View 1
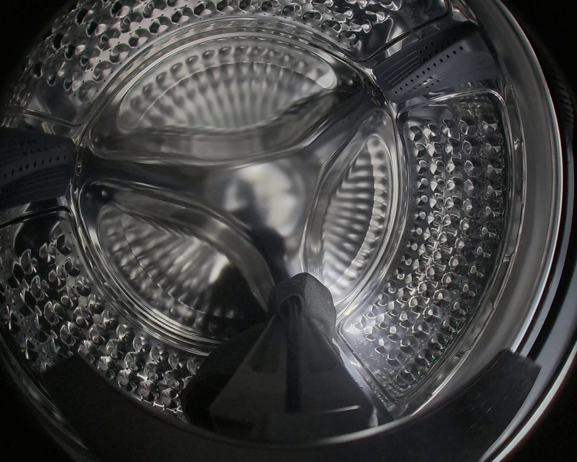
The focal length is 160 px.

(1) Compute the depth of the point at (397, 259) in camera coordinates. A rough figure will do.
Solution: About 0.24 m
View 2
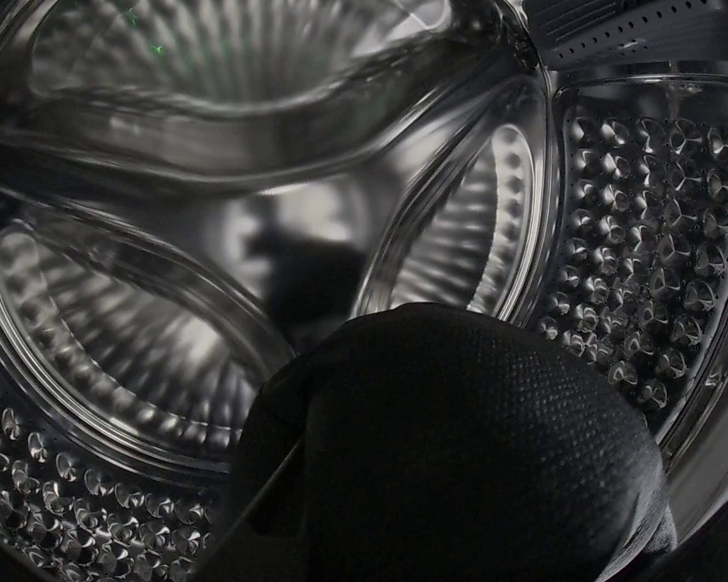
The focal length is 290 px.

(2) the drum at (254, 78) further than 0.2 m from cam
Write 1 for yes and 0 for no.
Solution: 0
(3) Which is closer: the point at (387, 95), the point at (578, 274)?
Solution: The point at (387, 95)
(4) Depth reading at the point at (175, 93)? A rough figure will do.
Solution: About 0.10 m
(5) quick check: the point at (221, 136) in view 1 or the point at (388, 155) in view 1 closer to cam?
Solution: The point at (221, 136) in view 1
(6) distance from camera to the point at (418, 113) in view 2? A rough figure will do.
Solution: About 0.16 m
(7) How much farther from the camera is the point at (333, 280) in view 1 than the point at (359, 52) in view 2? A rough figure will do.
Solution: 0.11 m
